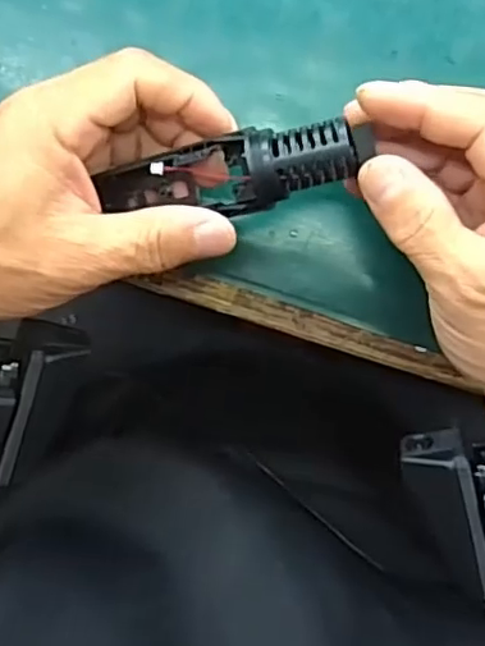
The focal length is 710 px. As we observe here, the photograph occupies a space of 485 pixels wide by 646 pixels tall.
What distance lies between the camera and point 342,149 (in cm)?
25.2

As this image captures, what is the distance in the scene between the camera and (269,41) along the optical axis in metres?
0.313

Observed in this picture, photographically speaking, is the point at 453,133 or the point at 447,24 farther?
the point at 447,24

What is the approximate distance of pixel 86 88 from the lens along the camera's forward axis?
0.822 ft

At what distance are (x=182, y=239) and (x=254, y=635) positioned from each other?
5.91 inches

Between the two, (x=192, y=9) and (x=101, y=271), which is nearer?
(x=101, y=271)

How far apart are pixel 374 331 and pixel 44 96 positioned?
17.5cm

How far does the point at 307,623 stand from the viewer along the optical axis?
28.2 centimetres

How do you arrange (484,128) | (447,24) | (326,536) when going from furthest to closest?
(326,536) → (447,24) → (484,128)

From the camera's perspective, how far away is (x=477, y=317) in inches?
9.46

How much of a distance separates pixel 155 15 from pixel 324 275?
14.1cm

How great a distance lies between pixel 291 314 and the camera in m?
0.332

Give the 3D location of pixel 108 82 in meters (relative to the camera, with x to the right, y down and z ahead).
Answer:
(-0.047, -0.086, 0.252)

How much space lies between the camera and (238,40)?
315 millimetres

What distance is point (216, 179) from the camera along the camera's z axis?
0.296 meters

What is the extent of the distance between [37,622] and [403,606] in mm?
158

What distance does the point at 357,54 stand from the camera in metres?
0.310

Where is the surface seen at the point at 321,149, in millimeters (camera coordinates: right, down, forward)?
(29, -64, 254)

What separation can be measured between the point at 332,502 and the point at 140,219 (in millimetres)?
202

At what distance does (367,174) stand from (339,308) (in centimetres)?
8.7

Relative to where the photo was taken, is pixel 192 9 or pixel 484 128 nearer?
pixel 484 128

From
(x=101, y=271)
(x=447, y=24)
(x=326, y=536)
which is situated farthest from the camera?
(x=326, y=536)

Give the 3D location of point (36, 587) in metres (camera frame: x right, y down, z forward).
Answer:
(-0.084, 0.108, 0.313)
